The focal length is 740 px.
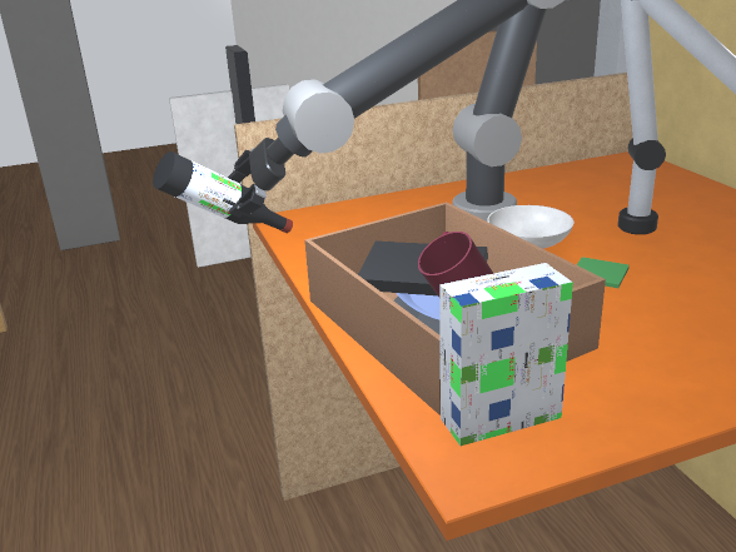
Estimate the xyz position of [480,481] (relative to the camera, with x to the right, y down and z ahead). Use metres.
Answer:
(0.135, 0.248, 0.889)

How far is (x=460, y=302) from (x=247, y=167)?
74.0 cm

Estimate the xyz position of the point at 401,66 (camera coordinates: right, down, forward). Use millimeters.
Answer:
(61, -382, 1344)

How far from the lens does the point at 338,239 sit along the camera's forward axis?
129.4cm

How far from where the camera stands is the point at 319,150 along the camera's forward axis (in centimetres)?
131.2

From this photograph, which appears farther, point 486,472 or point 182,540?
point 182,540

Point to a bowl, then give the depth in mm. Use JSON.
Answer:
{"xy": [533, 223], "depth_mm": 1550}

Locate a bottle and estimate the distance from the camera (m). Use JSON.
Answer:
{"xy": [209, 190], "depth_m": 1.411}

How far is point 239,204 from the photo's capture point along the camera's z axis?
1424 millimetres

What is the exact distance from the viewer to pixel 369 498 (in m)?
2.075

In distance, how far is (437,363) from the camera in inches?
38.38

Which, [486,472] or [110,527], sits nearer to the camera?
[486,472]

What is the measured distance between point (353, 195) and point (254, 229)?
25.3cm

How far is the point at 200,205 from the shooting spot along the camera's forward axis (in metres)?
1.431

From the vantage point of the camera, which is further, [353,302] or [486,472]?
[353,302]

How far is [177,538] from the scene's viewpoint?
6.489 ft

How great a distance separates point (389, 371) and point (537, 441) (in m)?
0.255

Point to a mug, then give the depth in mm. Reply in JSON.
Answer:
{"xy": [449, 255], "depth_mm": 1135}

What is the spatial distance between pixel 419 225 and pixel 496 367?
0.511 meters

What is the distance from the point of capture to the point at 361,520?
78.92 inches

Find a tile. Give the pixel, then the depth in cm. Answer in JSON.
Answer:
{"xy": [605, 270], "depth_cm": 135.6}
